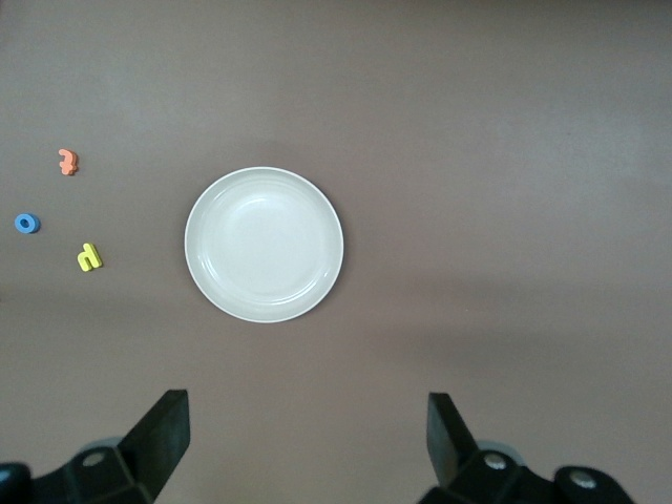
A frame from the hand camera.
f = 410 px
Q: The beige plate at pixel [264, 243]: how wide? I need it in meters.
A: Looks like 0.201 meters.
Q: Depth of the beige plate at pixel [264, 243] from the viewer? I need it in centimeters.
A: Its depth is about 52.9 centimeters.
